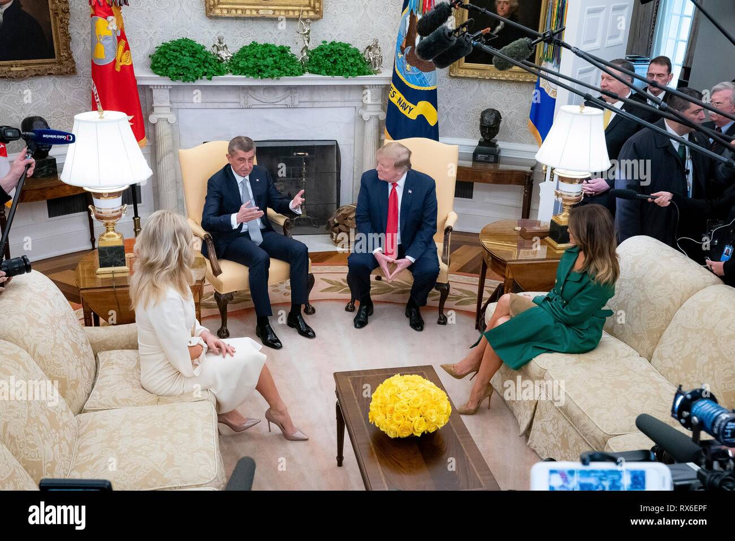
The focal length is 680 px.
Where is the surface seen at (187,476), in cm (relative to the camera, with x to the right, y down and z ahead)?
(-70, 81, 266)

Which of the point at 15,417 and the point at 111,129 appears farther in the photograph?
the point at 111,129

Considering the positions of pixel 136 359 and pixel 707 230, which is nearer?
pixel 136 359

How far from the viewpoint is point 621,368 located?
3.54 metres

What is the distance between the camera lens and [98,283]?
12.9 ft

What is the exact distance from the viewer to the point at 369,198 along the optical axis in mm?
4980

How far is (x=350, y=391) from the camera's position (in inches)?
132

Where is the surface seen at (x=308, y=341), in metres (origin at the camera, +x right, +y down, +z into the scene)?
(-0.41, 0.49, 4.72)

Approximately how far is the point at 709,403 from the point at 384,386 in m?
1.78

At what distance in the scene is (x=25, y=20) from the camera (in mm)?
5574

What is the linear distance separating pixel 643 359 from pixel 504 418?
33.4 inches

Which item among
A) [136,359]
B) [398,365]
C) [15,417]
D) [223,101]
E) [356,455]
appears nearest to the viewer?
[15,417]

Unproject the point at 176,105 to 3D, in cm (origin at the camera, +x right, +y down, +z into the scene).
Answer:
(-176, -152, 627)

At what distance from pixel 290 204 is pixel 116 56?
2.20 meters

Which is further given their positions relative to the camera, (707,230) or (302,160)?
(302,160)

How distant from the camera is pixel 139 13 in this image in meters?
6.09

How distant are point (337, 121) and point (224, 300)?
278 cm

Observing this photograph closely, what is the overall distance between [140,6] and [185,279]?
3.97 meters

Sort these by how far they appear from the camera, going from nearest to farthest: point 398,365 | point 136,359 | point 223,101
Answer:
1. point 136,359
2. point 398,365
3. point 223,101

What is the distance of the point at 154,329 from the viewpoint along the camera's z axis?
10.3 ft

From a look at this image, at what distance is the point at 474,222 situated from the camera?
7.02 metres

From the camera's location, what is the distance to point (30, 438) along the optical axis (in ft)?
8.25

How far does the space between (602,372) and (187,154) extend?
10.4ft
